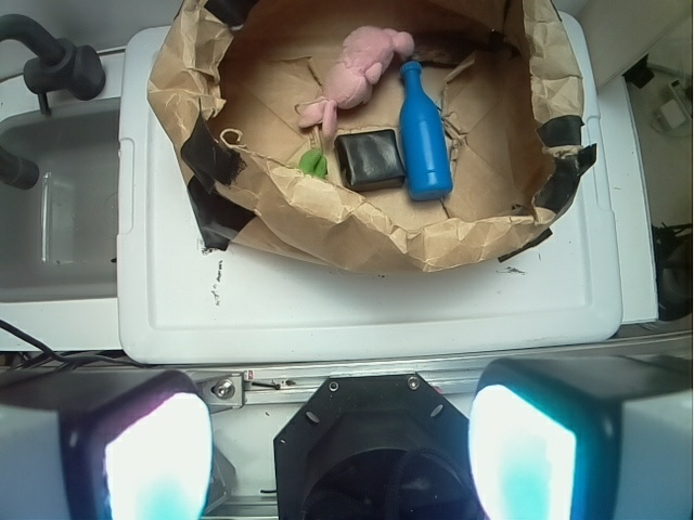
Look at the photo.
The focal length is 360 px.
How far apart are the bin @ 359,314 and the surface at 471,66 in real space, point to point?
About 23.2 centimeters.
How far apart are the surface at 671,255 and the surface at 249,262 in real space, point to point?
About 37.6 centimeters.
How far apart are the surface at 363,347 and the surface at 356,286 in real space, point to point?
About 4.9 centimeters.
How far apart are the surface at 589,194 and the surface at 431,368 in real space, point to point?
About 20.7 centimeters.
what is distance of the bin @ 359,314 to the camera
Looks like 29.1 centimeters.
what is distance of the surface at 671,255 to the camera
Approximately 29.5 centimeters.
